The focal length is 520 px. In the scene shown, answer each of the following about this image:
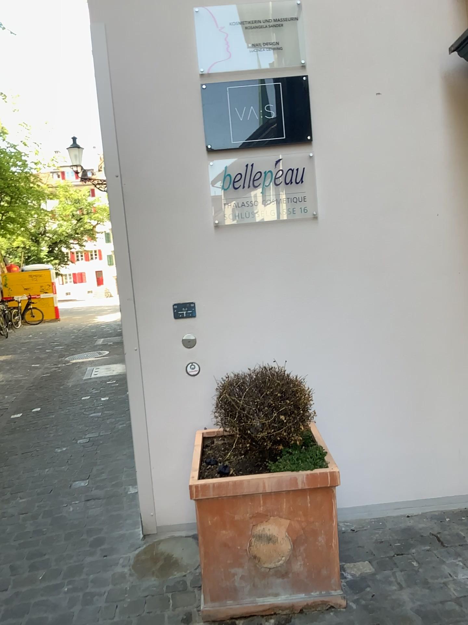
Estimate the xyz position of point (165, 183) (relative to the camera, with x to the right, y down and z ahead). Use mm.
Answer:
(-330, -608, 2486)

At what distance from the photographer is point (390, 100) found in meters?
2.48

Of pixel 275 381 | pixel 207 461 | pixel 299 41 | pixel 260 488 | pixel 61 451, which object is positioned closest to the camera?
pixel 260 488

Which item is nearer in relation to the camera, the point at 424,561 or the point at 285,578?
the point at 285,578

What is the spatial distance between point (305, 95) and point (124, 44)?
0.88 m

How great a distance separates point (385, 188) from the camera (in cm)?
251

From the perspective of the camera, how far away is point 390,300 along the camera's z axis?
2.55 meters

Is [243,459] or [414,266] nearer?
[243,459]

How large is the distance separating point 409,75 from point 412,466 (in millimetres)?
1899

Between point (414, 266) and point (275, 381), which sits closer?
point (275, 381)

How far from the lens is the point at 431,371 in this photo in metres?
2.58

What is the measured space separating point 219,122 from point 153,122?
1.03 ft

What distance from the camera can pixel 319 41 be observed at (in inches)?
96.6

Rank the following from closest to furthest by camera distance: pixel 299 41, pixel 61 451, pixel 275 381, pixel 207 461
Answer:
1. pixel 275 381
2. pixel 207 461
3. pixel 299 41
4. pixel 61 451

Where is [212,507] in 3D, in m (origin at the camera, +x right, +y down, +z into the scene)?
(-0.09, 0.73, 1.94)

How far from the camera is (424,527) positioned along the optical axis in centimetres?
246

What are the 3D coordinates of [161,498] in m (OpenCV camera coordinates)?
(-0.37, 0.93, 2.58)

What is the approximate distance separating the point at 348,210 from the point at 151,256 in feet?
3.21

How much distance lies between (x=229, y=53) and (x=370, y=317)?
4.67 ft

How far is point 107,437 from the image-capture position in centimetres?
418

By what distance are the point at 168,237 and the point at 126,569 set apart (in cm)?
154

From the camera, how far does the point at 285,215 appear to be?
8.23 ft

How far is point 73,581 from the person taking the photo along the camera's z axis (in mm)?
2307
